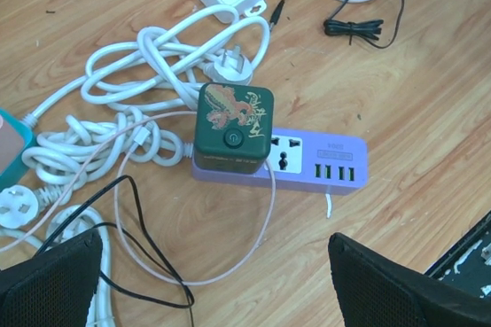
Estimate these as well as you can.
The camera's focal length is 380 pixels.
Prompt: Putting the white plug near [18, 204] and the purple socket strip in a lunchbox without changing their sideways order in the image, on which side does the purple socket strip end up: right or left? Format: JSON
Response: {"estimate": "right"}

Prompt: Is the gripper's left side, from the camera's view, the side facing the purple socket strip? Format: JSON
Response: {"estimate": "no"}

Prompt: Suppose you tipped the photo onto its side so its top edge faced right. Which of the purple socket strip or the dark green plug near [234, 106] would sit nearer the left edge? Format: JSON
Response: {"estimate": "the purple socket strip"}

